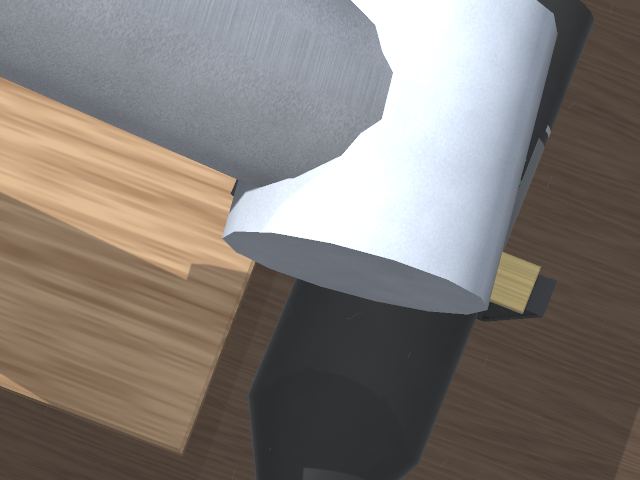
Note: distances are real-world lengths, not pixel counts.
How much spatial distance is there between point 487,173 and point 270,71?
0.08 m

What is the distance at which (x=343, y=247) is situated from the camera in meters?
0.59

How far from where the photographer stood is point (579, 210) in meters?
1.87

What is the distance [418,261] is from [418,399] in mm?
324

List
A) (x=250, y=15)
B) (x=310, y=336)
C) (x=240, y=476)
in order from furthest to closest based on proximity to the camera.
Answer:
(x=240, y=476) > (x=310, y=336) > (x=250, y=15)

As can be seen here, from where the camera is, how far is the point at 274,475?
916mm

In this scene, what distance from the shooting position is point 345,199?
595 millimetres

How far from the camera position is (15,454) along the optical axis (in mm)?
1809

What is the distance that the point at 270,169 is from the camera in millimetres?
600

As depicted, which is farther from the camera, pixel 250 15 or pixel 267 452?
pixel 267 452

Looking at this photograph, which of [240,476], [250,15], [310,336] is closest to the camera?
[250,15]

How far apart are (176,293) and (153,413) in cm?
6.4

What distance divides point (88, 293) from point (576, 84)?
0.95 metres

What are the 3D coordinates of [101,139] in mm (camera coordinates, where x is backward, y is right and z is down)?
(-1055, -117, -54)

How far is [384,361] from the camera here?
90.3cm

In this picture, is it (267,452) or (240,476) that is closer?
(267,452)

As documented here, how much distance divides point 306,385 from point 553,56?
0.643 ft

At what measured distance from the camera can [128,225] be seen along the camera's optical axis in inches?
41.26

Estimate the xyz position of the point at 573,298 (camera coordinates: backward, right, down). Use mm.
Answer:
(-1858, 238, 55)

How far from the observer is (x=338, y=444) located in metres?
0.90

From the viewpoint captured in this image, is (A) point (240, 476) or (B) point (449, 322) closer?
(B) point (449, 322)

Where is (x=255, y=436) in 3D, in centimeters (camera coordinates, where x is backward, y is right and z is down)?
(-92.8, -3.0, 9.2)

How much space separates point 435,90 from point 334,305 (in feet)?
1.05
